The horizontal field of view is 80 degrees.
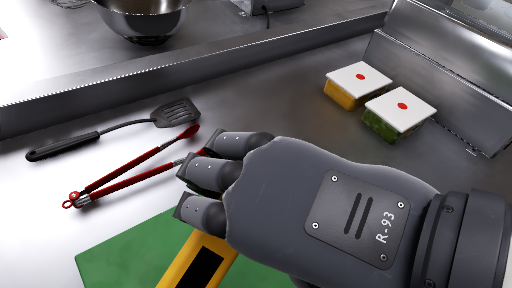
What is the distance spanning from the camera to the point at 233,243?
0.148m

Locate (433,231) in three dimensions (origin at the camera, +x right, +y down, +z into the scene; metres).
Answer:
(0.069, 0.034, 0.119)

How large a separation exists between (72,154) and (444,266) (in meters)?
0.617

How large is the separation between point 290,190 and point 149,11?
0.953m

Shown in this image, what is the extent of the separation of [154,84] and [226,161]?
1.937ft

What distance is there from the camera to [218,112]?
0.706m

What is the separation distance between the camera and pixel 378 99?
725mm

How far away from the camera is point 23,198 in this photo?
497 millimetres

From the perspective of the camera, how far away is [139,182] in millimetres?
548

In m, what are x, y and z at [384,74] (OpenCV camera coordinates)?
(0.362, -0.196, 0.858)

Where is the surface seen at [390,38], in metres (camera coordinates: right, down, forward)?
(0.357, -0.280, 0.809)

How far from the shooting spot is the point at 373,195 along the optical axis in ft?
0.455

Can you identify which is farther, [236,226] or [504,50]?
[504,50]

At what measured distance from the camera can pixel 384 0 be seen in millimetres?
1378

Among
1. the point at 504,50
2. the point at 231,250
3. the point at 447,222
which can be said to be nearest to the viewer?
the point at 447,222

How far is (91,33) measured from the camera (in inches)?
33.94

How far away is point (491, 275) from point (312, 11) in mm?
1223

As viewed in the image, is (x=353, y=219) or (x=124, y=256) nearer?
(x=353, y=219)

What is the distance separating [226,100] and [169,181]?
26.6cm

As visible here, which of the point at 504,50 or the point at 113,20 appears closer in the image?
the point at 504,50

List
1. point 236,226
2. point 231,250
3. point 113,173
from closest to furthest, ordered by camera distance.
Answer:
point 236,226 → point 231,250 → point 113,173

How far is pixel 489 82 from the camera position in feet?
2.179

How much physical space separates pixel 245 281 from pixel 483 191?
379 mm
